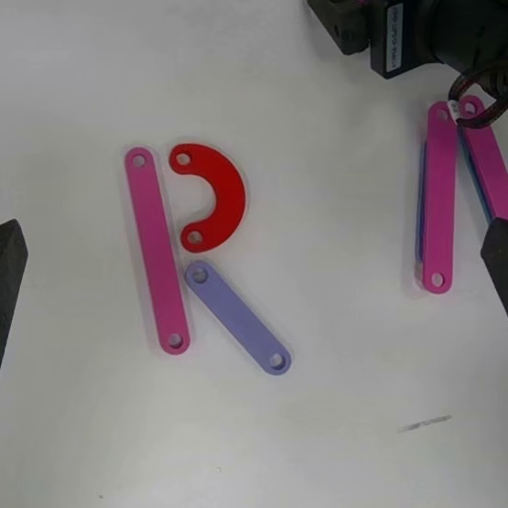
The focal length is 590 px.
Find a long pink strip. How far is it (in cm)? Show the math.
Pixel: (437, 189)
Edges: (433, 293), (442, 102)
Apparent size = √((442 - 433)² + (293 - 102)²) = 191 px
Real size ≈ 13.1 cm
Depth = focal length × real size / apparent size = 590 × 13.1 / 191 = 40.5 cm
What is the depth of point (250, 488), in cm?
35.5
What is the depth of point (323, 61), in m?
0.401
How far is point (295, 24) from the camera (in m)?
0.402
